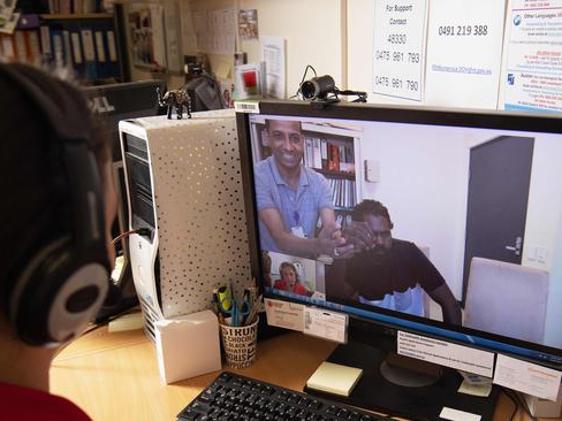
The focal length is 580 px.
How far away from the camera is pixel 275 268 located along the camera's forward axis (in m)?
1.04

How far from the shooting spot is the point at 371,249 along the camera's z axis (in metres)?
0.92

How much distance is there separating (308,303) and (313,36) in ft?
2.85

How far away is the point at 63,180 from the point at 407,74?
961mm

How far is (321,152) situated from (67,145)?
19.2 inches

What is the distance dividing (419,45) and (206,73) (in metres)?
1.02

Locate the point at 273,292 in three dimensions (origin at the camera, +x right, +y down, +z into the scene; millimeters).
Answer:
(-14, 150, 1064)

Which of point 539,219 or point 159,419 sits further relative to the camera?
point 159,419

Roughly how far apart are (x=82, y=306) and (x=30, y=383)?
12 cm

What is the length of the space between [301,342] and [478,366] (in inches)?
15.0

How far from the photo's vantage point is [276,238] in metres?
1.02

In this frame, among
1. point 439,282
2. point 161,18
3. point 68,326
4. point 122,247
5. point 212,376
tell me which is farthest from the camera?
point 161,18

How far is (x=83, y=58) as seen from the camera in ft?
11.5

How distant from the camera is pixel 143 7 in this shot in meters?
2.81

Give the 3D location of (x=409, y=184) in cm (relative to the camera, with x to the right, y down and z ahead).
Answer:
(19, -4, 85)

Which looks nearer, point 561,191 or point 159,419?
point 561,191

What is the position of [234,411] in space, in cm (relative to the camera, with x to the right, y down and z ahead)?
(-7, 31, 91)

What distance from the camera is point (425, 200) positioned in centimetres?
85

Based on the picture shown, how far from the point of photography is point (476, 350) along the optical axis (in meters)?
0.86

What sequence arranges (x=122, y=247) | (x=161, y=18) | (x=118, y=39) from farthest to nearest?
(x=118, y=39)
(x=161, y=18)
(x=122, y=247)

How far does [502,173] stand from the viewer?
769 millimetres

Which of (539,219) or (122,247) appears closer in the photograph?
(539,219)

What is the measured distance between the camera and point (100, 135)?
0.58 meters
